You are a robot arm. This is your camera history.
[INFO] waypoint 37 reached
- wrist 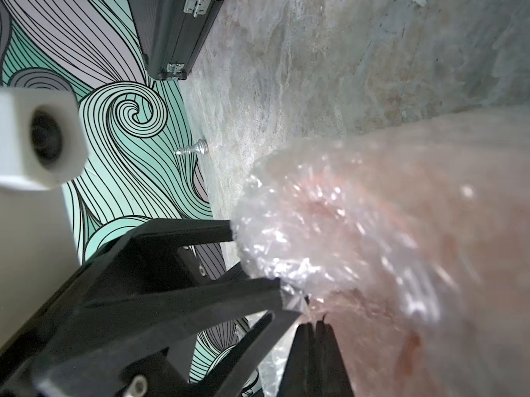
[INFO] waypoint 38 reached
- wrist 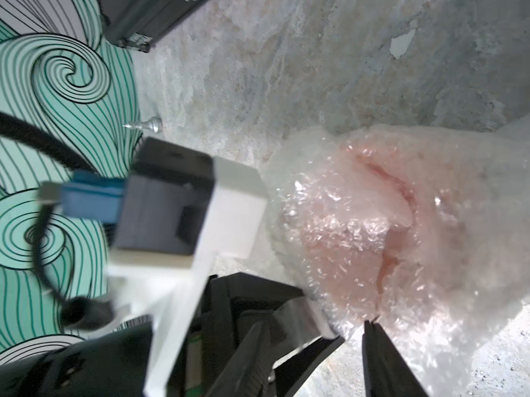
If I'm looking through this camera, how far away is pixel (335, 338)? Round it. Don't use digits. Fourteen centimetres
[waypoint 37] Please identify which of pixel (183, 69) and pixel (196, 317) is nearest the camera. Pixel (196, 317)
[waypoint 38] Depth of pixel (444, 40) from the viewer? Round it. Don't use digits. Fifteen centimetres
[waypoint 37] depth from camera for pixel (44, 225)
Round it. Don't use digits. Eleven centimetres
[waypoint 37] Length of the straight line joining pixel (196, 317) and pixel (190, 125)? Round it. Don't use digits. Fifty-five centimetres
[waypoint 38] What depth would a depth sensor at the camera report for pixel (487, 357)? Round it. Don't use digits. Sixteen centimetres
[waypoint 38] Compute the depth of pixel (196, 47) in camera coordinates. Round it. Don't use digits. Thirty-eight centimetres
